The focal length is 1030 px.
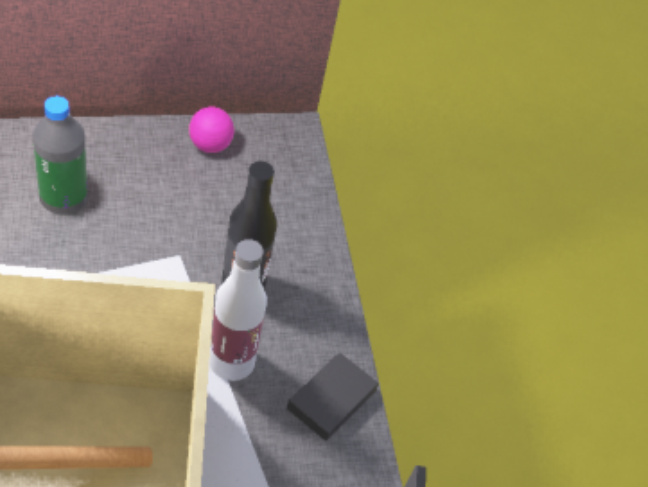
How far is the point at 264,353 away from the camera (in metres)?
1.34

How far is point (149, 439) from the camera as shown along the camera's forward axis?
122.9cm

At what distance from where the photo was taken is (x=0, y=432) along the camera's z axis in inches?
47.33

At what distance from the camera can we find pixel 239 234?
1273 millimetres

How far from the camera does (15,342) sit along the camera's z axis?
1189mm

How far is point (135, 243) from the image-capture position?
1414 mm

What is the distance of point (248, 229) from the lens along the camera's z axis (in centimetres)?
126.5

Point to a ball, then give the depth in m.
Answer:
(210, 130), 1.490 m

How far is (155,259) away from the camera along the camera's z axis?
140.2 cm
